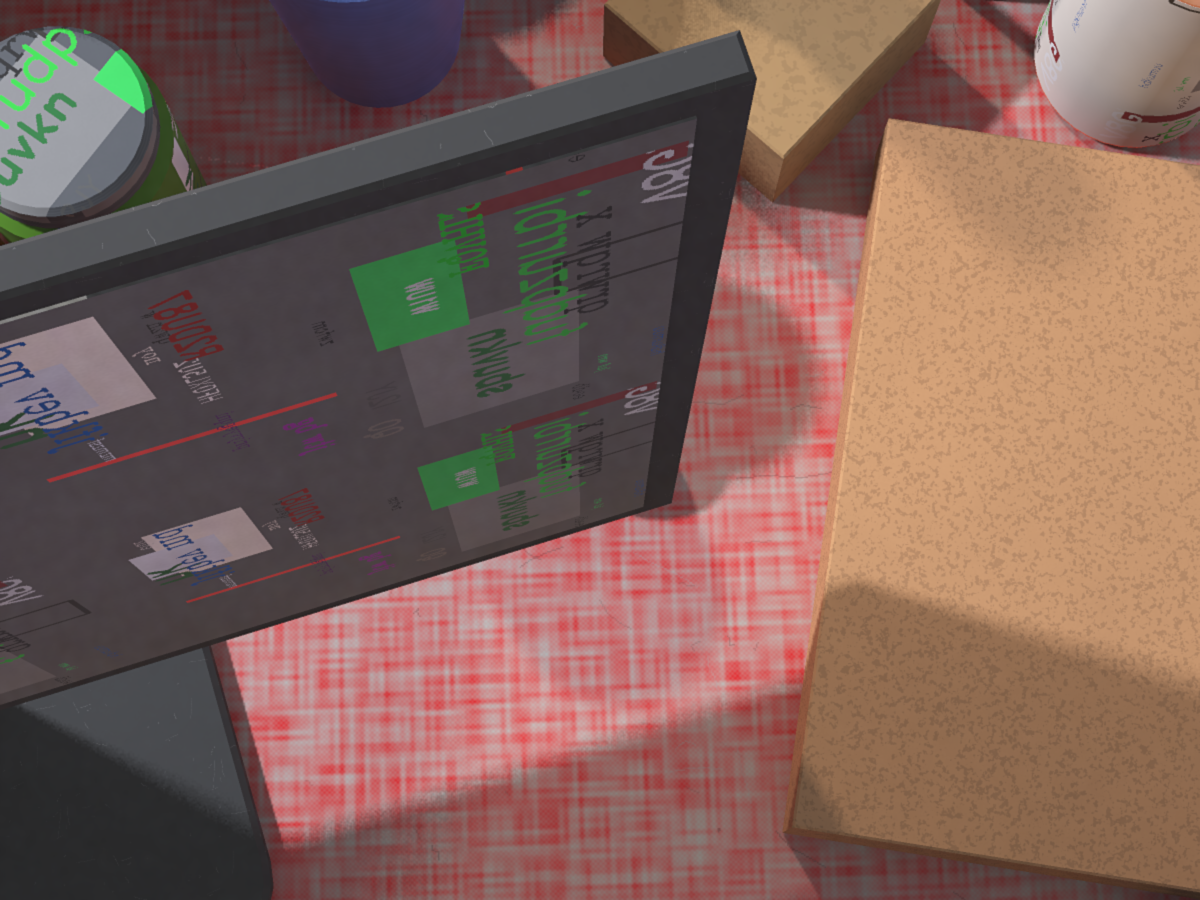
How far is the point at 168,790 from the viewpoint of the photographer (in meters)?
0.702

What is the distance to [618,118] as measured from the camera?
1.060 ft

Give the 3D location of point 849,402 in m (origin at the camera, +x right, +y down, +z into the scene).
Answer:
(0.080, -0.015, 0.708)

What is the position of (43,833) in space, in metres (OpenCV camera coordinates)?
(-0.176, 0.121, 0.699)

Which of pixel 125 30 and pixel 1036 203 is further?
pixel 125 30

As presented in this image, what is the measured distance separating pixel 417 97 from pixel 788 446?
176mm

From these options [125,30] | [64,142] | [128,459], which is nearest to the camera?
[128,459]

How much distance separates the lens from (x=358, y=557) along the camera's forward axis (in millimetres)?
568

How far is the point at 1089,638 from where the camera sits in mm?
690

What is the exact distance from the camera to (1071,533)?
2.286 feet

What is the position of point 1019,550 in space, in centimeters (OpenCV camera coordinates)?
(13.2, 3.2, 69.6)

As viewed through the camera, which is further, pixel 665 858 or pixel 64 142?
pixel 665 858

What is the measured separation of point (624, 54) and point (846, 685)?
8.94 inches

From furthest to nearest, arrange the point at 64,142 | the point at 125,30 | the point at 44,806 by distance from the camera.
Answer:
the point at 125,30
the point at 44,806
the point at 64,142

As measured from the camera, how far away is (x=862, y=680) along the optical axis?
68.6 cm

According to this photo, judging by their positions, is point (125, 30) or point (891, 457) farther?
point (125, 30)

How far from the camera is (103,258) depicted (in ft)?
1.039

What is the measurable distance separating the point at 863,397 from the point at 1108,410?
78 mm

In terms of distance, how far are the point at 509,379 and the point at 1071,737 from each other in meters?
0.307

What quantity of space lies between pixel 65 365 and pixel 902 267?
0.411 meters

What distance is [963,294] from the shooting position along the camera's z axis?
714mm

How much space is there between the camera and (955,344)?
2.330ft

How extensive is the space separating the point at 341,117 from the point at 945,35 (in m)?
0.212
